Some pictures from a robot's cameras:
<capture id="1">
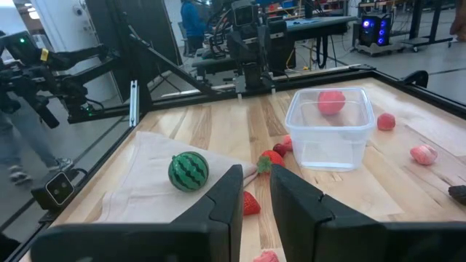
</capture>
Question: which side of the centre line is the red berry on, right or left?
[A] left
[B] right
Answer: B

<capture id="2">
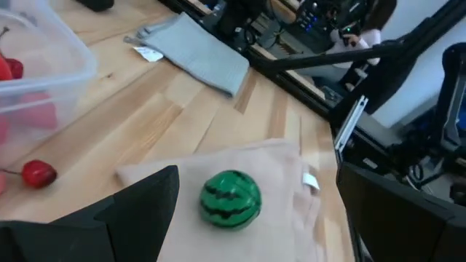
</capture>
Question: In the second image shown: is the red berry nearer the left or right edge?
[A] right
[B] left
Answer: B

